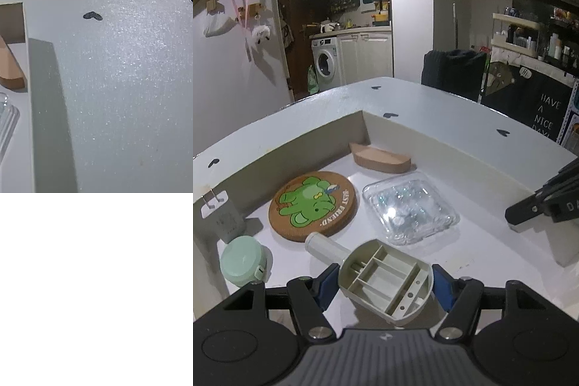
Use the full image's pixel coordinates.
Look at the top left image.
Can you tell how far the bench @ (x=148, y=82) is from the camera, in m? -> 0.265m
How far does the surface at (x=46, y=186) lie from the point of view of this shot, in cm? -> 17.7cm
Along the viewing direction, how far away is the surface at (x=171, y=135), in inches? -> 8.7in
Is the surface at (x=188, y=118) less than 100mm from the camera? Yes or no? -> no
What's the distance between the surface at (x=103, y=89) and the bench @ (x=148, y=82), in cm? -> 5.3cm
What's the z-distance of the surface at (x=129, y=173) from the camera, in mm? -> 192mm
